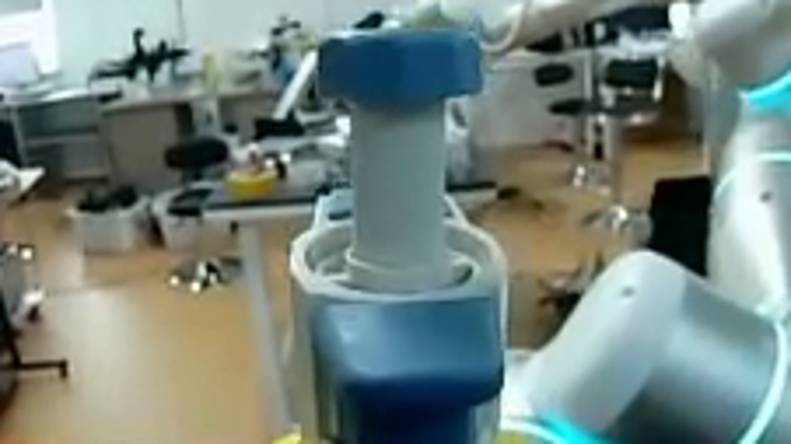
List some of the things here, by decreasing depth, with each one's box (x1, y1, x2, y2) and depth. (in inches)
1. black office chair: [536, 59, 598, 189]; 164.1 in
2. black office chair: [584, 59, 665, 238]; 144.0 in
3. black office chair: [164, 136, 234, 294]; 134.0 in
4. white table: [200, 182, 497, 430]; 69.1 in

